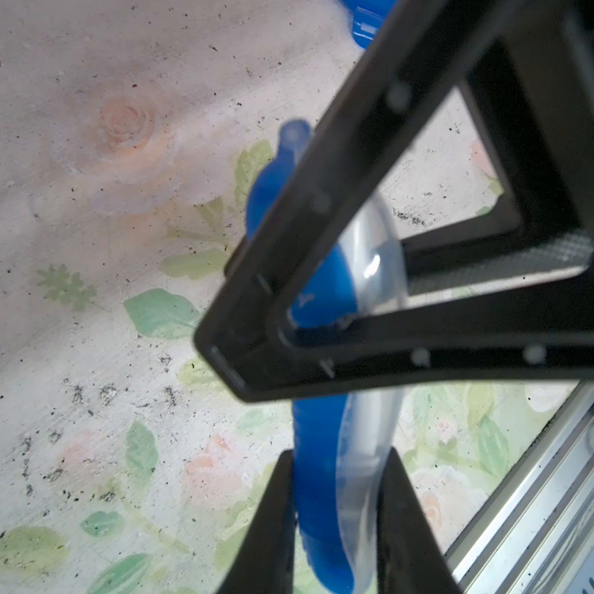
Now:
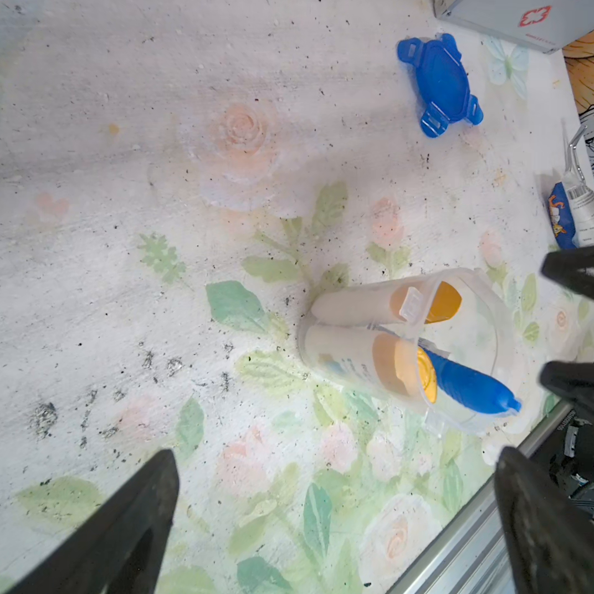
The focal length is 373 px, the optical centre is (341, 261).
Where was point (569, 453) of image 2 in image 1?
out of view
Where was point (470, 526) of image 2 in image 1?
[527, 487]
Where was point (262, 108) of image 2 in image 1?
[144, 92]
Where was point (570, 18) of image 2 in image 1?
out of view
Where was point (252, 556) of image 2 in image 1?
hidden
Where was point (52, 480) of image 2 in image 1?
[7, 532]
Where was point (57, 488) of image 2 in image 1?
[13, 539]
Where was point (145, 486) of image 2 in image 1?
on the gripper
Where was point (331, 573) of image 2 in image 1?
hidden
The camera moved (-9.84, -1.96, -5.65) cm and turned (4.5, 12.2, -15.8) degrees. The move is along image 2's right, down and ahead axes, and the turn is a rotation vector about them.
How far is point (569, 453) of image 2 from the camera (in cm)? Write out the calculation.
In image 1: out of view, so can't triangulate
Estimated depth: about 45.6 cm
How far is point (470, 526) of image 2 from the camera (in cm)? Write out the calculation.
In image 1: (527, 487)
Lens distortion: small, but non-square pixels can throw off triangulation
Estimated depth: about 37.7 cm
